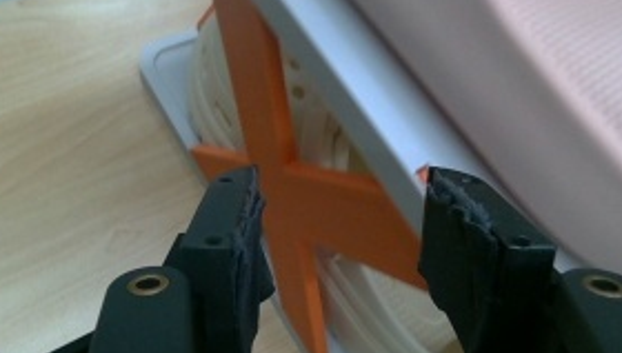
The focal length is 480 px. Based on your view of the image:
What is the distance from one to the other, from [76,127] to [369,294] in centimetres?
20.1

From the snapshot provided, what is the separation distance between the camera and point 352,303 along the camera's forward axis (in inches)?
8.92

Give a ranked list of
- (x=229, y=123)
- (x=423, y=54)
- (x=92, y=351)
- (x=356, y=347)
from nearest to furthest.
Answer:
(x=92, y=351), (x=423, y=54), (x=356, y=347), (x=229, y=123)

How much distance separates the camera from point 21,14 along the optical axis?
31.6 cm

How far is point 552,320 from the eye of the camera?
0.242ft

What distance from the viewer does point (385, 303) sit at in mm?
218

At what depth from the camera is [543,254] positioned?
0.074m

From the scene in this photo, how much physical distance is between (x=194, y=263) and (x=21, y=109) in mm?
269

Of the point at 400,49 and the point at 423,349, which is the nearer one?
the point at 400,49

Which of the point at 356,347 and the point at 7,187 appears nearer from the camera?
the point at 356,347

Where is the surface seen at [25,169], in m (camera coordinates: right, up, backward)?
(-0.163, 0.004, -0.270)

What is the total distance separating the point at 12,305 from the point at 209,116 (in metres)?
0.142

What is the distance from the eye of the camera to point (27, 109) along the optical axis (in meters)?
0.286

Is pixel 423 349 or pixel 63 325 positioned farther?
pixel 63 325

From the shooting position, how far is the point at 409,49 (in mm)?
129

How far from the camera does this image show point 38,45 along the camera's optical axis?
0.308 m

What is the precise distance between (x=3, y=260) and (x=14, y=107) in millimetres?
96

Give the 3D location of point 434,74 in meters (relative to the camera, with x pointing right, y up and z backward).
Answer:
(0.032, 0.026, -0.126)

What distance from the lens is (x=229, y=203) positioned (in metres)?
0.088

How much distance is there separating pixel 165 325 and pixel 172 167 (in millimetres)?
241

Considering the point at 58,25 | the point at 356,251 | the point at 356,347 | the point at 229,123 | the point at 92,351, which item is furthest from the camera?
the point at 58,25

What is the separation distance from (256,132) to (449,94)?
85 mm

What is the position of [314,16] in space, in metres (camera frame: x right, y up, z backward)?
(0.001, 0.044, -0.136)
